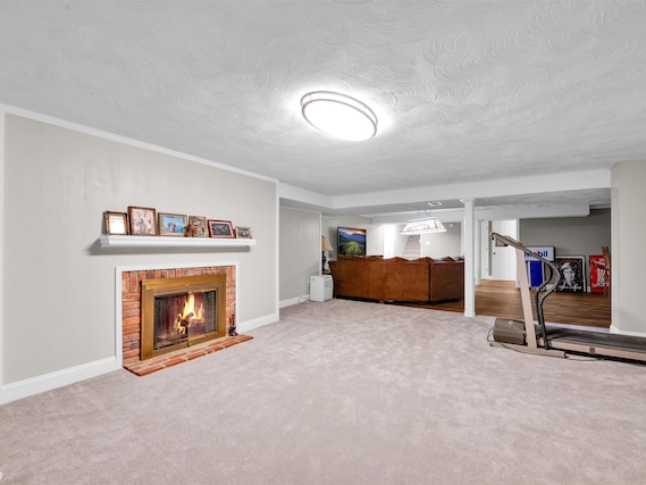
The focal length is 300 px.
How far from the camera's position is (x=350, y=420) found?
2017 mm

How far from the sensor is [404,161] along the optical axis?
3741 mm

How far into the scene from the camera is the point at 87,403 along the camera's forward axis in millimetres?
2341

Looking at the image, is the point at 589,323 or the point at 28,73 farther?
the point at 589,323

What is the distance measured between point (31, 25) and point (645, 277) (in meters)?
5.88

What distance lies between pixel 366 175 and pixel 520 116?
2313mm

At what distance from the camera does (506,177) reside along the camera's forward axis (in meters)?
4.54

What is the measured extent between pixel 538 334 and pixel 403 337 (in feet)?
5.17

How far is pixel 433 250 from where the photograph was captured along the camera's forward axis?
11.6 meters

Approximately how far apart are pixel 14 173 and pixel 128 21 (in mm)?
1877

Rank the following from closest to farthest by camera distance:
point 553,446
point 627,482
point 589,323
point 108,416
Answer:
point 627,482 < point 553,446 < point 108,416 < point 589,323

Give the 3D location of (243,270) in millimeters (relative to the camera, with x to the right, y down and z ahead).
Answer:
(-1111, 399, 4290)

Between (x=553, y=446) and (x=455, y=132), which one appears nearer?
(x=553, y=446)

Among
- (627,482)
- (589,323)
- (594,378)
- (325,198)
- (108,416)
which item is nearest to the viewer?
(627,482)

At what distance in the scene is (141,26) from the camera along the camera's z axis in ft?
4.75

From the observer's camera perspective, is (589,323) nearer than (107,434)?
No

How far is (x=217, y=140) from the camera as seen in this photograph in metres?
3.06

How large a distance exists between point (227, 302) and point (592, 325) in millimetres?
5360

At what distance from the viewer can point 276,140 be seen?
3000 mm

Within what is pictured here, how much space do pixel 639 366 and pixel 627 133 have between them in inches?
88.3

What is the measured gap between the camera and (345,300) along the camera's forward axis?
6702mm

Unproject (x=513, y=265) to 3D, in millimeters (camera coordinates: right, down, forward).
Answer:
(6577, 778, 10030)

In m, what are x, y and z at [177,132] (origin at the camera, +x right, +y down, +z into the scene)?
(-1.35, -1.03, 2.86)
